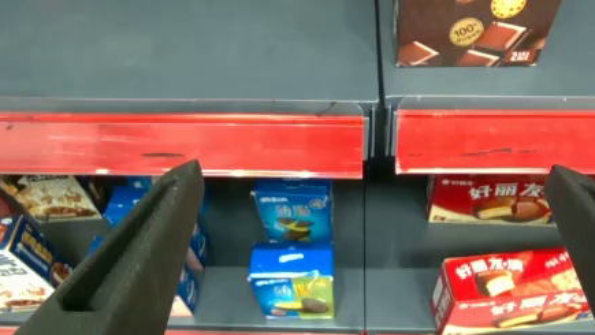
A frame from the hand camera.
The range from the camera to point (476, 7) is 24.2cm.
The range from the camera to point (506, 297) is 46.2cm.
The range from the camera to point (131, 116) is 28.4cm.
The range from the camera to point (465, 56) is 26.7cm.
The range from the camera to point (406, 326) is 55.0cm.
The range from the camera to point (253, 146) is 27.9cm.
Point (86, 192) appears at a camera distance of 66.9cm.
